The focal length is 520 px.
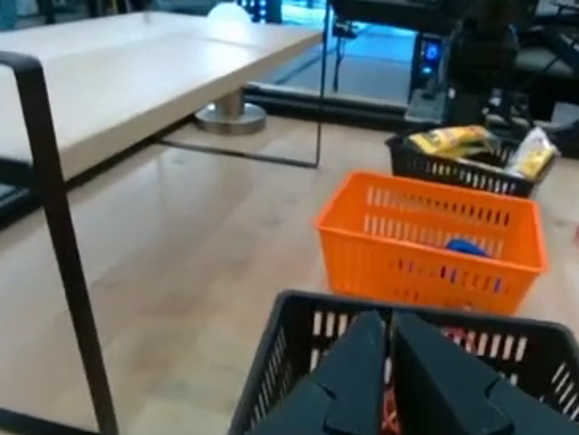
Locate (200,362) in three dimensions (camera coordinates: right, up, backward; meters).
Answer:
(-0.054, -0.089, -0.317)

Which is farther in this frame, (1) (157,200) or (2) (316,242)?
(1) (157,200)

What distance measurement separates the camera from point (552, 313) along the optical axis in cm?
36.7

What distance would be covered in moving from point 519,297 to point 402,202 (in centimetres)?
14.2

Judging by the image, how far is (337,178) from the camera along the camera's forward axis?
0.589 meters

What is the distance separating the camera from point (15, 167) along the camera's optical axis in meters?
0.193

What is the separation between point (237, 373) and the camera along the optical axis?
309 millimetres

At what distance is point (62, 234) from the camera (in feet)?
0.666

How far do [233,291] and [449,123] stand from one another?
1.512ft

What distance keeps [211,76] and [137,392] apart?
19.1cm

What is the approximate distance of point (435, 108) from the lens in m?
0.794

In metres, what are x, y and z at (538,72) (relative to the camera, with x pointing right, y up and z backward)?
(0.470, 0.274, -0.937)

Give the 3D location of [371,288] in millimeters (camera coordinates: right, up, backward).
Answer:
(60, -51, -364)

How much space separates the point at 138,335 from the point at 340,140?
446 mm

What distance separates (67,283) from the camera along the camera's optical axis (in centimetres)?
21.2

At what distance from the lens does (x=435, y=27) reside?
1.129 metres

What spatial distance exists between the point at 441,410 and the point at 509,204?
0.373 metres

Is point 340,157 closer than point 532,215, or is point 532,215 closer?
point 532,215

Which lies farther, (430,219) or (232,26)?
(232,26)

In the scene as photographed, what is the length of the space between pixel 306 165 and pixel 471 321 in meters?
0.374

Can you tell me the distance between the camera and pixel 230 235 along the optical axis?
461 mm

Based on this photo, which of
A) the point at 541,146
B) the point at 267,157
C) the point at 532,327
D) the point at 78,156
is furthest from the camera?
the point at 267,157

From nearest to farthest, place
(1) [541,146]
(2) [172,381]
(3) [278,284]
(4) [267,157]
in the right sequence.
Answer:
(2) [172,381], (3) [278,284], (1) [541,146], (4) [267,157]
